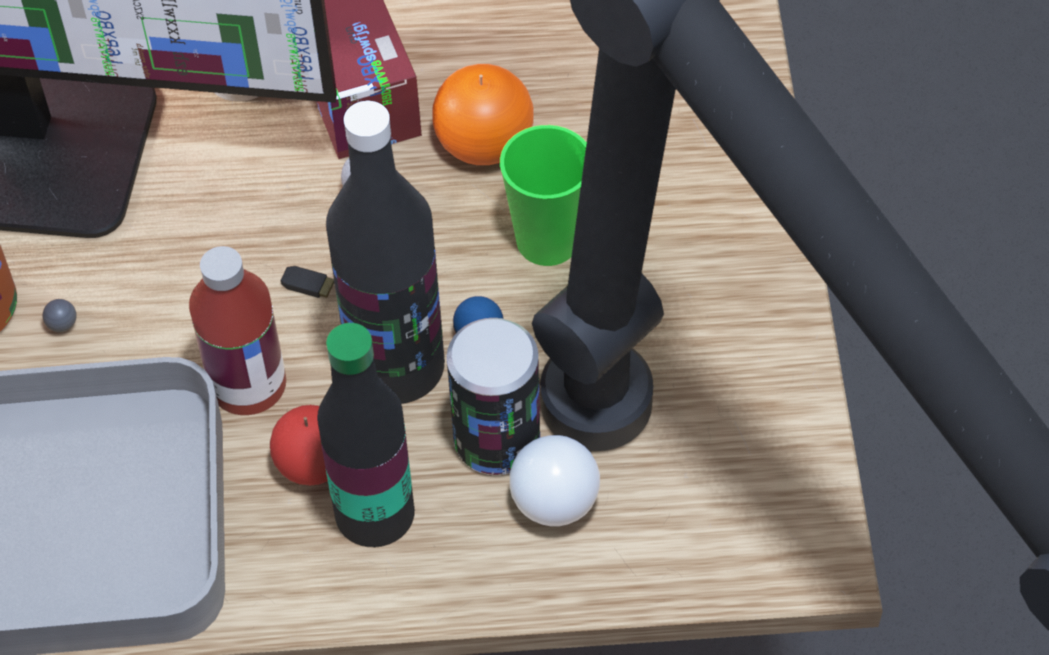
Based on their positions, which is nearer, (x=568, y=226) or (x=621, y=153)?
(x=621, y=153)

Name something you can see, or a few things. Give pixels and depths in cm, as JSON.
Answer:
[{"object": "bottle", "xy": [237, 334], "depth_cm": 161.2}, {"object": "ball", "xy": [59, 315], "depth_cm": 173.0}]

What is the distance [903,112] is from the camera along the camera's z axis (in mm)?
3068

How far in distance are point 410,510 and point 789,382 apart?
314mm

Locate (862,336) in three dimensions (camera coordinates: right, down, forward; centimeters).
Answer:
(43.7, 1.2, 286.2)

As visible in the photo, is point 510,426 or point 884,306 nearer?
point 884,306

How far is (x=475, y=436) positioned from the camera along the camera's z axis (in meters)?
1.625

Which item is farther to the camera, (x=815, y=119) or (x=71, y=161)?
(x=815, y=119)

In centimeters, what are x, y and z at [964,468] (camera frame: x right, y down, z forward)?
(54.7, 17.6, 275.0)

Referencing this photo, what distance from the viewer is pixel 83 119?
1.858 meters

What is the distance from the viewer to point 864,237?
1250mm

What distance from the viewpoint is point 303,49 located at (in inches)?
66.67

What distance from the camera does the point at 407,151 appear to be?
184.5 cm

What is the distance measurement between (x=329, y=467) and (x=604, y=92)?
0.379 metres

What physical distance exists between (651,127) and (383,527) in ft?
1.359

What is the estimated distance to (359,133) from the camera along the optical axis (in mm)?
1471

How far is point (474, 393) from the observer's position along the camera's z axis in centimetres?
157.4

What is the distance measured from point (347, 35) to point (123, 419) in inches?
14.51
